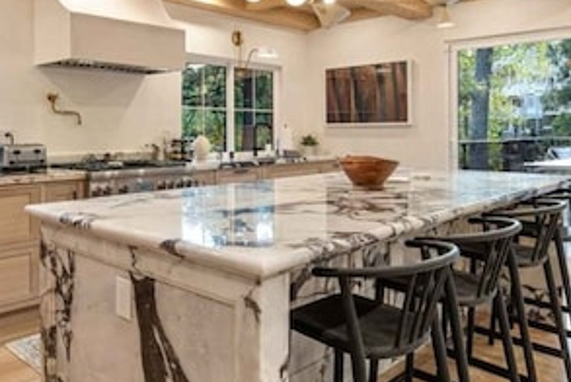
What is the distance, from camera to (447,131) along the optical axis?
17.3ft

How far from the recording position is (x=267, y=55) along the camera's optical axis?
5226 millimetres

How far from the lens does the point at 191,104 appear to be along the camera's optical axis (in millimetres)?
5088

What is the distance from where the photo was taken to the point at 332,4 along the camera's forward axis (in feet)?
10.2

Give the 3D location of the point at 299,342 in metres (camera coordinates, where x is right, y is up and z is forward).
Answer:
(0.04, -0.58, 2.24)

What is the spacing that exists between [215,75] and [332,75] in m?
1.36

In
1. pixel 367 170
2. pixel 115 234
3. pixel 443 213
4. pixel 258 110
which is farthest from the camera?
pixel 258 110

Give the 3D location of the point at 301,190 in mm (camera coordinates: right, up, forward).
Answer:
(64, 18, 2677)

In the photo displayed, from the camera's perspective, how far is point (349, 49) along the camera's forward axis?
5.78m

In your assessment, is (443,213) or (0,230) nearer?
(443,213)

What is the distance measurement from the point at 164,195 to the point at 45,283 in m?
0.63

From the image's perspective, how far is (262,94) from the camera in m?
5.84

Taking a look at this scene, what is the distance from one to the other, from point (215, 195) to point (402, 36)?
3.64m

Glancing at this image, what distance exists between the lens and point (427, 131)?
5.38 meters

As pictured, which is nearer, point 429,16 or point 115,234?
point 115,234

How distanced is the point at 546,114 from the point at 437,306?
3718 millimetres

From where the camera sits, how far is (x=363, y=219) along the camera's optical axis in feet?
6.24

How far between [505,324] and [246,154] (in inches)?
147

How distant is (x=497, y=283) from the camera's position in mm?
2170

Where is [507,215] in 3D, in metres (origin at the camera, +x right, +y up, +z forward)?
(0.99, -0.09, 2.61)

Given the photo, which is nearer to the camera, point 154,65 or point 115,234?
point 115,234

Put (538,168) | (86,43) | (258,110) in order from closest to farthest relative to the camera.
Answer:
1. (86,43)
2. (538,168)
3. (258,110)

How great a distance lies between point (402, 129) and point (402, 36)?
930 millimetres
